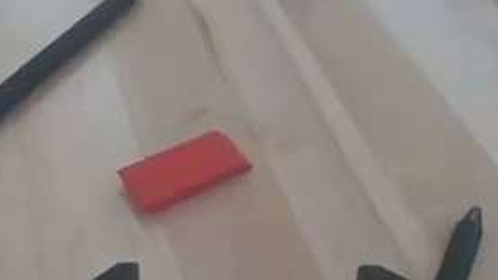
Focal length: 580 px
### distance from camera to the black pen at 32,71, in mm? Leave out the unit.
249

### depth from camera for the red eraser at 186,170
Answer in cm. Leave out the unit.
22.2

